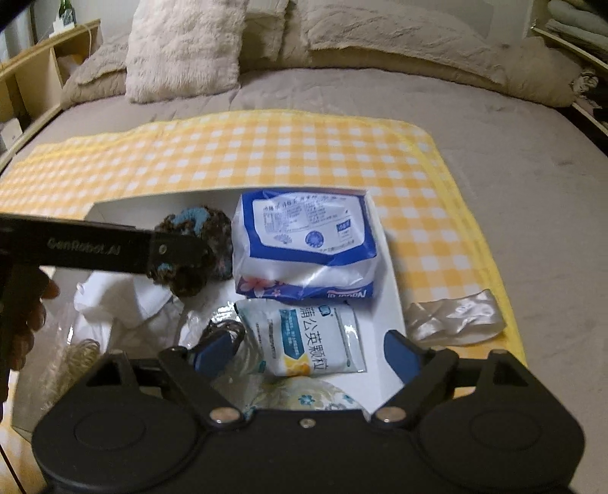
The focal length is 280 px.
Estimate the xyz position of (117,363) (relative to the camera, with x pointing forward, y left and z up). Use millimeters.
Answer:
(72, 63, -33)

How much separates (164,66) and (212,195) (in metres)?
0.543

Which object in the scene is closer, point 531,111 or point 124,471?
point 124,471

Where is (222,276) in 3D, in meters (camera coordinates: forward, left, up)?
(0.248, 0.080, -0.012)

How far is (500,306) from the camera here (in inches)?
9.52

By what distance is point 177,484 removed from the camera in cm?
3.3

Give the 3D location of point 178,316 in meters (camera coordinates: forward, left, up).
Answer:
(0.219, 0.112, -0.045)

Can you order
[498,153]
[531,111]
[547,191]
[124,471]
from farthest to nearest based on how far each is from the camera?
1. [531,111]
2. [498,153]
3. [547,191]
4. [124,471]

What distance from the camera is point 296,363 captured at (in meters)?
0.196

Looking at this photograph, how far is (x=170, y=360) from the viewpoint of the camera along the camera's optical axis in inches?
3.15

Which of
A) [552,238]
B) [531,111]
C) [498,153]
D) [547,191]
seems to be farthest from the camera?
[531,111]

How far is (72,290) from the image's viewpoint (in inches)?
8.62

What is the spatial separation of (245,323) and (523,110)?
101.2cm

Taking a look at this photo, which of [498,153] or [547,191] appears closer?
[547,191]

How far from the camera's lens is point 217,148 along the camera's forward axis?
0.398 m

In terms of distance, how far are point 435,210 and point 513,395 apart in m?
0.310

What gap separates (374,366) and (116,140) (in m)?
0.617

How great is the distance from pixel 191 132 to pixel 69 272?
32.8 cm

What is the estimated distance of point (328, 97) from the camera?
0.531 meters

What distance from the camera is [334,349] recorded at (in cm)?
20.9

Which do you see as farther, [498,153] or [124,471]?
[498,153]

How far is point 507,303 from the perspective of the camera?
244mm

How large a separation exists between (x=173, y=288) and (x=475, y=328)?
10.29 inches
